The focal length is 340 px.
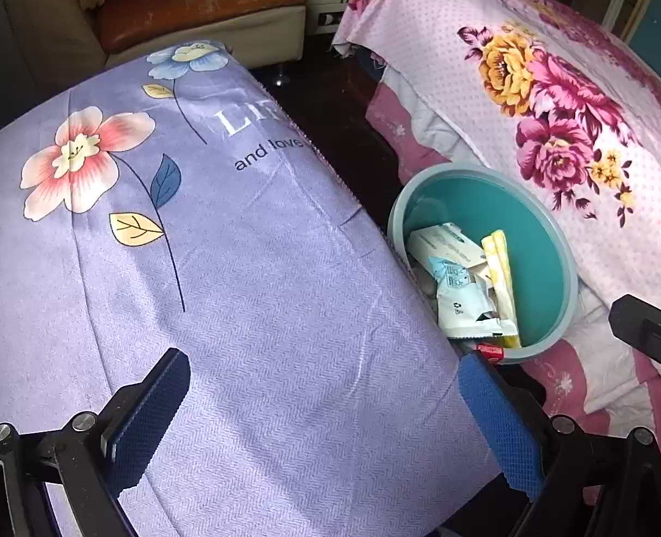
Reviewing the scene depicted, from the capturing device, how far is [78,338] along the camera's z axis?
181 mm

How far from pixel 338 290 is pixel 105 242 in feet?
0.599

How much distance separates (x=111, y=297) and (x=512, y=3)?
0.894 meters

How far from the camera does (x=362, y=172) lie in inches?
38.22

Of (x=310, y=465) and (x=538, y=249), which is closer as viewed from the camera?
(x=310, y=465)

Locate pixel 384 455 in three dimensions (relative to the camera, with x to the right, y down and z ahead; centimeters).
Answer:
(3.3, 11.2, 17.6)

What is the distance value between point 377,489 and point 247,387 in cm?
10.0

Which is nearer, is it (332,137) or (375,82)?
(375,82)

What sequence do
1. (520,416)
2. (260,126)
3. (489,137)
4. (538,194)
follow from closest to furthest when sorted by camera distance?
(520,416), (260,126), (538,194), (489,137)

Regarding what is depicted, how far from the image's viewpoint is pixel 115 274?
20.7 centimetres

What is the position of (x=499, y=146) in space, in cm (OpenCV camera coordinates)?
(26.3, -18.7, 44.8)

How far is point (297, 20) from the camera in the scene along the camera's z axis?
85.4 cm

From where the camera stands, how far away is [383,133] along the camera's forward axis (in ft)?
2.384

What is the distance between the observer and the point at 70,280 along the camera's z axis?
0.653ft

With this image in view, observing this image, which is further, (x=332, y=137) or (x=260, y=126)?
(x=332, y=137)

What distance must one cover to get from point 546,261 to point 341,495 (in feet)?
1.187

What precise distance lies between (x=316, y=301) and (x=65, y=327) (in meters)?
0.186

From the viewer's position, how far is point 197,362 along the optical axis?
18.8cm

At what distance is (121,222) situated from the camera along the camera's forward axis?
224 millimetres

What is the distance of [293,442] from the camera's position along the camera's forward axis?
0.574ft

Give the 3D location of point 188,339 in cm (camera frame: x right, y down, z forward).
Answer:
(-8.9, 4.5, 19.4)

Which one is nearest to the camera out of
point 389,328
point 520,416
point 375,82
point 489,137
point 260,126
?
point 520,416

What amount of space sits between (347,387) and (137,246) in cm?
17.8
